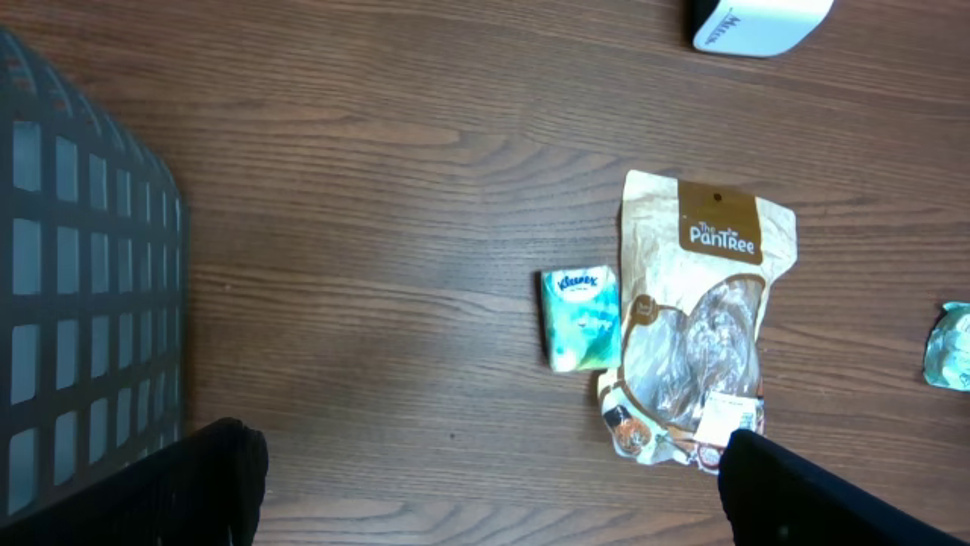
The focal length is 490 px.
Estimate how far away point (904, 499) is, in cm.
43.0
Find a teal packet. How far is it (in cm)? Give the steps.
Location: (581, 290)
Endpoints: (579, 268), (584, 368)
Span in pixels = √((584 - 579)² + (368 - 268)²) = 100 px
Physical span ≈ 7.3 cm
Depth = focal length · physical span / span in pixels = 490 · 7.3 / 100 = 35.8 cm
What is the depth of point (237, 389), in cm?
35.5
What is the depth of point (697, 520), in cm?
40.3
